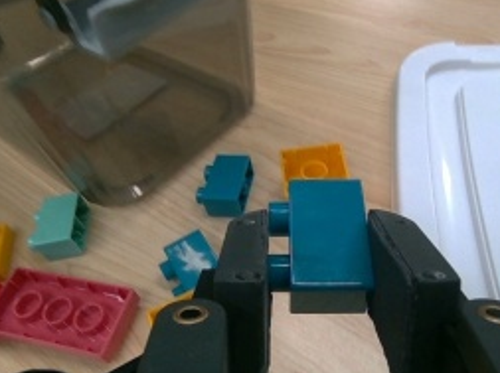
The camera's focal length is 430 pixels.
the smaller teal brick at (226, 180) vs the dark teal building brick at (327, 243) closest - the dark teal building brick
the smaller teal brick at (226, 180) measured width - 3 cm
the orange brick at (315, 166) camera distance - 21 cm
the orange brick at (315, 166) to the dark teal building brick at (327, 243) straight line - 12 cm
